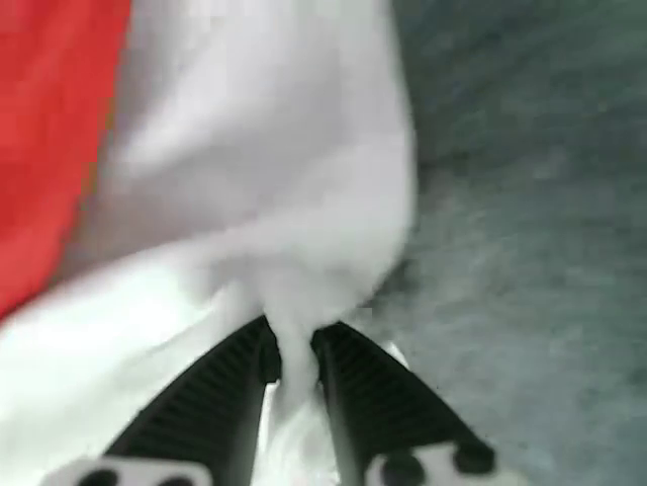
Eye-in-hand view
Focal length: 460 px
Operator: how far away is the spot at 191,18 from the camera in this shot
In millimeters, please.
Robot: roughly 129 millimeters
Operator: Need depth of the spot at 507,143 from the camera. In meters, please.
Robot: roughly 0.142 meters
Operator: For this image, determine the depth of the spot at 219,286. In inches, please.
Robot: roughly 6.1 inches
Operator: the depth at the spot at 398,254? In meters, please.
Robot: roughly 0.157 meters
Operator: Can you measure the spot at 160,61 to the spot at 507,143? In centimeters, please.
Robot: roughly 10.8 centimeters
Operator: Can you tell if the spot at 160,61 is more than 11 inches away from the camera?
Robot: no
